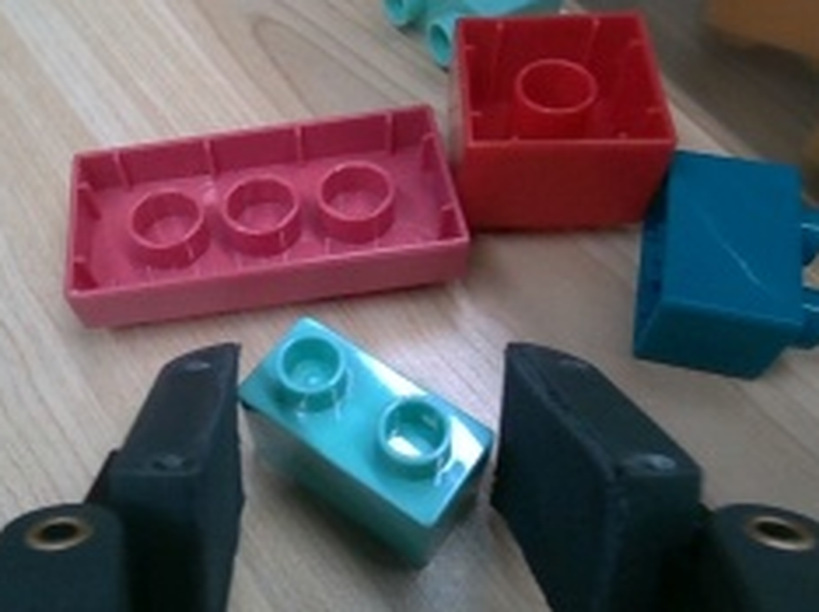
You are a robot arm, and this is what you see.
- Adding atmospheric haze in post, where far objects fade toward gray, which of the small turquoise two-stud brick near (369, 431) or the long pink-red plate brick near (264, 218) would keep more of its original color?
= the small turquoise two-stud brick
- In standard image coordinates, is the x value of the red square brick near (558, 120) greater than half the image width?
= yes
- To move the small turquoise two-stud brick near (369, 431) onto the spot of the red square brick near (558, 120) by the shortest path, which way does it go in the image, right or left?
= right
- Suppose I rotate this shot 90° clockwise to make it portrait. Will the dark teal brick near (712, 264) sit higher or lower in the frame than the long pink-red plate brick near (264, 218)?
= lower
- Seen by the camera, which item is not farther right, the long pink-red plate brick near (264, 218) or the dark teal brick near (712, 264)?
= the long pink-red plate brick
